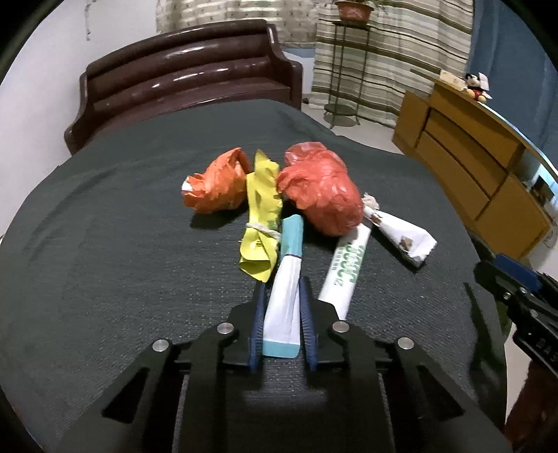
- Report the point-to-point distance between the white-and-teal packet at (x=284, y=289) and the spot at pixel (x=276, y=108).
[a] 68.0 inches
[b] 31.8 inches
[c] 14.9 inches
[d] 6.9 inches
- c
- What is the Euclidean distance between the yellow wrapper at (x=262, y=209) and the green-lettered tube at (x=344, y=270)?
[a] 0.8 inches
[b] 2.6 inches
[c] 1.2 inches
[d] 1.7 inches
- b
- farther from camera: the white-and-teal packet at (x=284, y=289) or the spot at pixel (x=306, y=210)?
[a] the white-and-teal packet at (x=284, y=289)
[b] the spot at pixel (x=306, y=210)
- b
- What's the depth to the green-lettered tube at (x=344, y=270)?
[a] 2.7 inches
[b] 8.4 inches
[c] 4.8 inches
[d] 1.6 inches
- c
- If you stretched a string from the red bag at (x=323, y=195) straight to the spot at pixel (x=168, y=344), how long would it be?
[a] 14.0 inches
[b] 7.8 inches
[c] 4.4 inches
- c
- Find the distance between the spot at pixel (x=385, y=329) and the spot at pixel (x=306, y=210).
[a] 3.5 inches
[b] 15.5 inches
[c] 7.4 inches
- a
